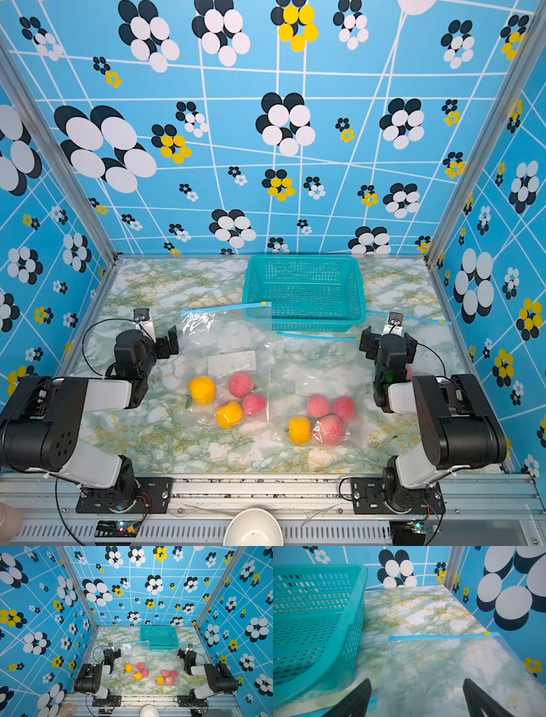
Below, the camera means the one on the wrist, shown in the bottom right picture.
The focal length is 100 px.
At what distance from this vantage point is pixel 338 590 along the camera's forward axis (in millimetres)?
240

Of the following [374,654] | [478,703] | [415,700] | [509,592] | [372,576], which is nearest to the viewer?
[478,703]

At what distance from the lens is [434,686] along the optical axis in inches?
6.33

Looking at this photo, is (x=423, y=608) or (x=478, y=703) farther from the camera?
(x=423, y=608)

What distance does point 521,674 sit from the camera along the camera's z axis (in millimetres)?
181

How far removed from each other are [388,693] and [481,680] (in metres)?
0.16

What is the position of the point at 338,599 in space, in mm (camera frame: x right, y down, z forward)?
(-200, -73, 250)

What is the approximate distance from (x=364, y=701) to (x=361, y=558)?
406mm

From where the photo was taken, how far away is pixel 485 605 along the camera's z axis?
0.31 metres

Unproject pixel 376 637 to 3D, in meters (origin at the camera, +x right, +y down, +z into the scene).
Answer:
(-0.089, 0.016, 0.221)

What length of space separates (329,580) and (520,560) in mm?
445

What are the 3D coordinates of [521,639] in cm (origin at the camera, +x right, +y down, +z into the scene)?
(26.7, 2.4, 23.8)

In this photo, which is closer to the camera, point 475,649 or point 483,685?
point 483,685

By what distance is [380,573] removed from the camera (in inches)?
14.78

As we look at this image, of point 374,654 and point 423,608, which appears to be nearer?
point 374,654

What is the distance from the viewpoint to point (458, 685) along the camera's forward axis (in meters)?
0.17

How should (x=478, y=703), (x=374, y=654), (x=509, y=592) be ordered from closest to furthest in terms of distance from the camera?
1. (x=478, y=703)
2. (x=374, y=654)
3. (x=509, y=592)

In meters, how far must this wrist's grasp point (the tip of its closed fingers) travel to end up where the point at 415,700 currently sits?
0.07

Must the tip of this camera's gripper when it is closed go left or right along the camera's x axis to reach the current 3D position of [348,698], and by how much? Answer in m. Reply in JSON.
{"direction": "left", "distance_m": 0.047}

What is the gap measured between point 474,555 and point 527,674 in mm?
343

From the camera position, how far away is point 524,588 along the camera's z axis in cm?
22.1

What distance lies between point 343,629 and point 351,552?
0.35m

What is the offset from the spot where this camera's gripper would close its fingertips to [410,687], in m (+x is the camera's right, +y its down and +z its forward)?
(-0.007, 0.039, 0.063)

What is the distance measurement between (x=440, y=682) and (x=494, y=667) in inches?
4.53

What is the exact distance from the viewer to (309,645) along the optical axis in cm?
19.6

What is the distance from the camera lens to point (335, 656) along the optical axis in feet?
0.25

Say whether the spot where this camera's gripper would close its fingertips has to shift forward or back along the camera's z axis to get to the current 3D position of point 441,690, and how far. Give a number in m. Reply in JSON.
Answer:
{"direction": "forward", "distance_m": 0.063}
